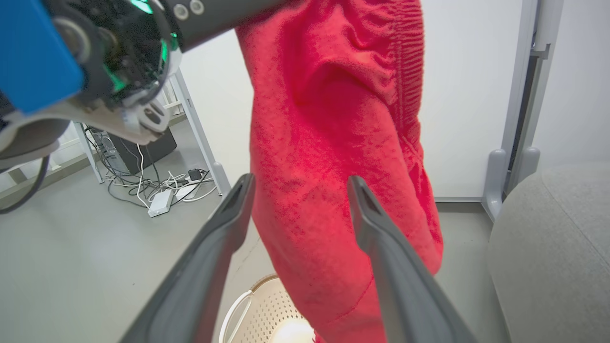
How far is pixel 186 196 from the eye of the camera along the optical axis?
4.157ft

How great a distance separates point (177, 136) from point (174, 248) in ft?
6.528

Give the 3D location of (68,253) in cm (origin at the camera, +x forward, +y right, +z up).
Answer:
(102.6, -109.5, -38.8)

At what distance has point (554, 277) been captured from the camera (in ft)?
0.881

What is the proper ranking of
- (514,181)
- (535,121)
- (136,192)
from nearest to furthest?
(535,121) → (514,181) → (136,192)

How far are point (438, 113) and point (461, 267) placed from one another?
0.422m

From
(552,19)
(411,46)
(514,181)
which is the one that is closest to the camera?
(411,46)

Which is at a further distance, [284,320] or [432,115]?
[432,115]

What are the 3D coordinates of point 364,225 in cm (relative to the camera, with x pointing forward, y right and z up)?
(8.2, 2.2, -2.0)

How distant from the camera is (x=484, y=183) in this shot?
696mm

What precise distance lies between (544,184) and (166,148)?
2.385 metres

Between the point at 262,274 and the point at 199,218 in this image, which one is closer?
the point at 262,274

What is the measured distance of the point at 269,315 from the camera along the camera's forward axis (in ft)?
1.742

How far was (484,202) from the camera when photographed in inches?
27.71

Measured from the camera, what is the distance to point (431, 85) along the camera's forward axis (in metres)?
0.603

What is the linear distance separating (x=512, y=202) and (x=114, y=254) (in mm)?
1331

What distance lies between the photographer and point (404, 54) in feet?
0.358

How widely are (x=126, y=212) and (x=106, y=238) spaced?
20.7 centimetres

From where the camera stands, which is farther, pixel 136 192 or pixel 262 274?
pixel 136 192

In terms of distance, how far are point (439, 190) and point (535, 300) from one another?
0.480 meters

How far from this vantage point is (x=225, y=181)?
3.254 feet

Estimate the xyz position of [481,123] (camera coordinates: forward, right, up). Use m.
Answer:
(0.615, 0.481, 0.126)

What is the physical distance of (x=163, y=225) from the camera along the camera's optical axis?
1.071 metres
